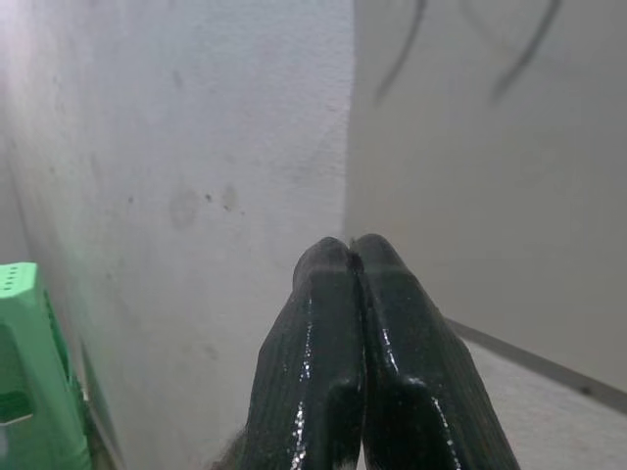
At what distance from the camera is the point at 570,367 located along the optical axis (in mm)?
158

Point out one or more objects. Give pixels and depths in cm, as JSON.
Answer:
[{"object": "green crate", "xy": [24, 372], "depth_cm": 86.1}]

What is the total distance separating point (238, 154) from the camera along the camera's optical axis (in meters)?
0.313

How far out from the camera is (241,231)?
331 millimetres

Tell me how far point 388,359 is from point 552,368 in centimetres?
14.0

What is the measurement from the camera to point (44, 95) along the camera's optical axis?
0.842 meters

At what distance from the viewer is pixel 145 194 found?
0.482m

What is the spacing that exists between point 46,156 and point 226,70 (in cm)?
85.8

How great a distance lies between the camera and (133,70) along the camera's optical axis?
1.448 ft

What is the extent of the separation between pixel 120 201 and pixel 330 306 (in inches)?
22.89

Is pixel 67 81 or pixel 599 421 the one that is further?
pixel 67 81

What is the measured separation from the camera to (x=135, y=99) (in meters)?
0.452

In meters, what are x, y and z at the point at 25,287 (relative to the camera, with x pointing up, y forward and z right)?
(-0.122, 0.856, -0.632)

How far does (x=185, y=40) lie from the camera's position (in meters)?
0.341

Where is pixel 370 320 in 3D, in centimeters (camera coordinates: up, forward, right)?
(-1.5, 6.7, 0.9)

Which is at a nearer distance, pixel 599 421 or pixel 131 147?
pixel 599 421

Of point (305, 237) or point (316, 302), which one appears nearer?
point (316, 302)

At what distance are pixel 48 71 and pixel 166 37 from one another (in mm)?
580
